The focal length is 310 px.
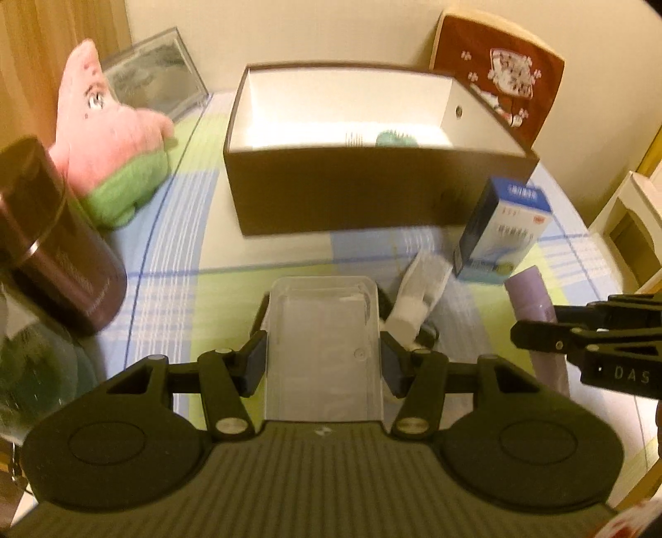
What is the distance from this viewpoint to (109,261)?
266mm

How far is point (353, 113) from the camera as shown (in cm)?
47.1

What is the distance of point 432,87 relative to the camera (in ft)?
1.413

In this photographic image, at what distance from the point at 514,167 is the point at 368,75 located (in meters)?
0.266

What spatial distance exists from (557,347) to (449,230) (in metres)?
0.243

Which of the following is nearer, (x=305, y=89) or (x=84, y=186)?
(x=84, y=186)

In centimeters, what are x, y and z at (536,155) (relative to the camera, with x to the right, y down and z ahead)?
(24.6, -12.3, 27.7)

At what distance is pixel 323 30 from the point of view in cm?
49.1

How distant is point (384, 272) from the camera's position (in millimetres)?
325

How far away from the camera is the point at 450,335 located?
0.284 metres

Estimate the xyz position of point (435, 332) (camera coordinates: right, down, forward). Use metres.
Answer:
(0.106, 0.065, 0.270)

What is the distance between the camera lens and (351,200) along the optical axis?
31.0cm

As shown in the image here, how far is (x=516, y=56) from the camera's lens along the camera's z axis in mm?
343

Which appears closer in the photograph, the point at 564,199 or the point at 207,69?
the point at 564,199

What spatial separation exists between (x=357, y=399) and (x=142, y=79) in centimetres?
56.3

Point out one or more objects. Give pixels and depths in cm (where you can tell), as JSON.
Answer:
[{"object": "clear plastic box", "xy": [324, 344]}, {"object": "plaid tablecloth", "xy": [174, 265], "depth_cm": 31.8}]

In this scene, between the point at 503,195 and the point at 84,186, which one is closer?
the point at 503,195

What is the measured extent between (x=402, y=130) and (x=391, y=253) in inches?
10.64
